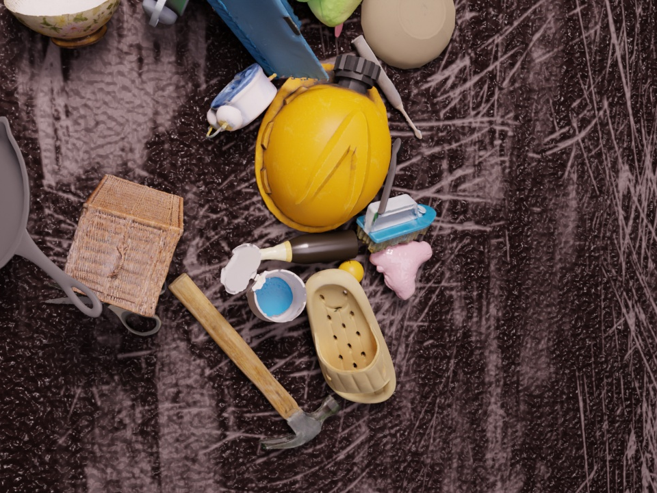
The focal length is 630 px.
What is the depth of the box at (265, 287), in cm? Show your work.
Opposite edges: (220, 282), (303, 282)
True size across the view ≈ 11.7 cm
Apparent size = 303 - 220 = 83 px
Depth = focal length * true size / apparent size = 630 * 11.7 / 83 = 88.8 cm
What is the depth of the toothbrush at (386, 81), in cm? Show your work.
Opposite edges: (356, 37), (420, 138)
True size across the view ≈ 18.4 cm
Apparent size = sqrt((420 - 356)^2 + (138 - 37)^2) = 120 px
Depth = focal length * true size / apparent size = 630 * 18.4 / 120 = 96.6 cm
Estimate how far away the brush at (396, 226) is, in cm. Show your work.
Opposite edges: (356, 233), (433, 208)
True size across the view ≈ 12.3 cm
Apparent size = sqrt((433 - 356)^2 + (233 - 208)^2) = 81 px
Depth = focal length * true size / apparent size = 630 * 12.3 / 81 = 95.7 cm
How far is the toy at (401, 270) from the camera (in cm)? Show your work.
Opposite edges: (369, 256), (431, 256)
True size across the view ≈ 9.7 cm
Apparent size = 431 - 369 = 62 px
Depth = focal length * true size / apparent size = 630 * 9.7 / 62 = 98.6 cm
